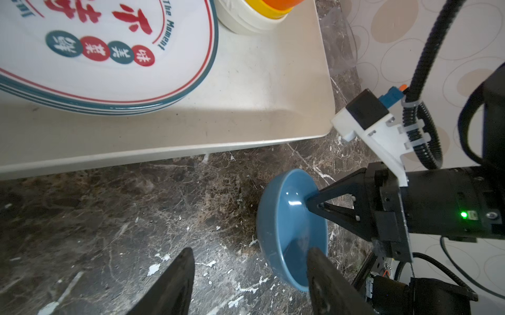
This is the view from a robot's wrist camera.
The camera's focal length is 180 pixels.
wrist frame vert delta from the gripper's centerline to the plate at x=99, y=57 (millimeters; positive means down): -91
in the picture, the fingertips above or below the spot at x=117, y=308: above
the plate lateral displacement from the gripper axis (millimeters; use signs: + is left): 116
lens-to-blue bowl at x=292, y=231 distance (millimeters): 230
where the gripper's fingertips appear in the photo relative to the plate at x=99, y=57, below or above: below
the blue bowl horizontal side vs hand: right
